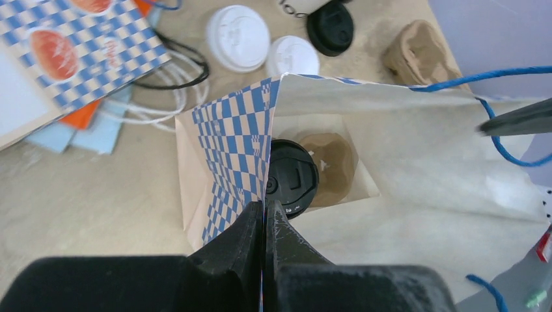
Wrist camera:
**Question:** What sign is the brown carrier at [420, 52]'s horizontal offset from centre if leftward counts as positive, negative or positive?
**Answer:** negative

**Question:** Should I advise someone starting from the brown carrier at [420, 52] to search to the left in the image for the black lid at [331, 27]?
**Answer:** yes

